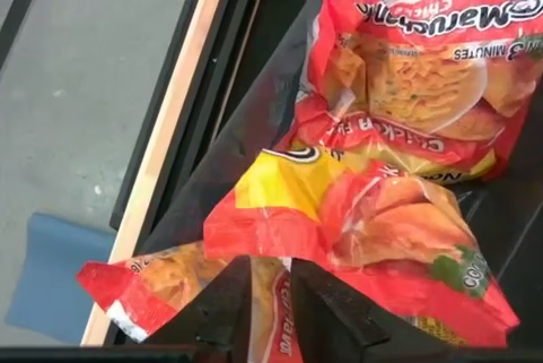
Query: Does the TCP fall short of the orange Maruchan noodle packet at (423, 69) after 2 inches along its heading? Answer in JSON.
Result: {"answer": true}
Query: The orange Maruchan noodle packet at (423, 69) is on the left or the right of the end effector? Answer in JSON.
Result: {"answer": "right"}
